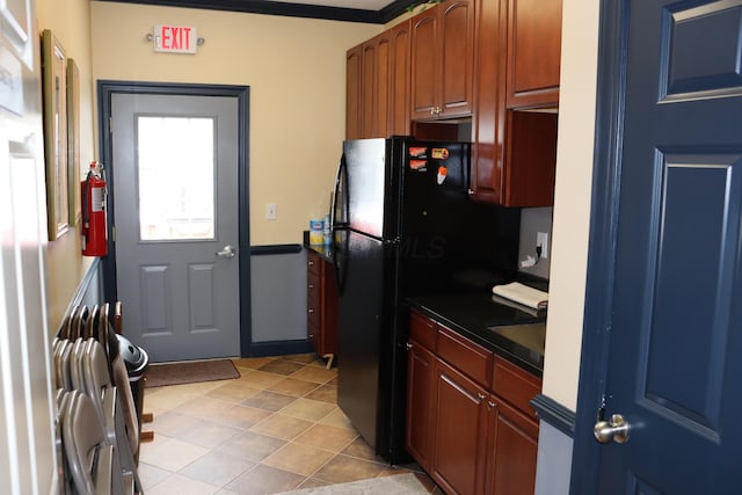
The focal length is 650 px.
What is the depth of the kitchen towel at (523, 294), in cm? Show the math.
Endpoints: (493, 287), (546, 305)
Physical size ≈ 27.2 cm
Size in the image = sqrt((546 - 493)^2 + (305 - 287)^2) = 56 px
Distance = focal length * physical size / size in the image = 650 * 27.2 / 56 = 315.7 cm
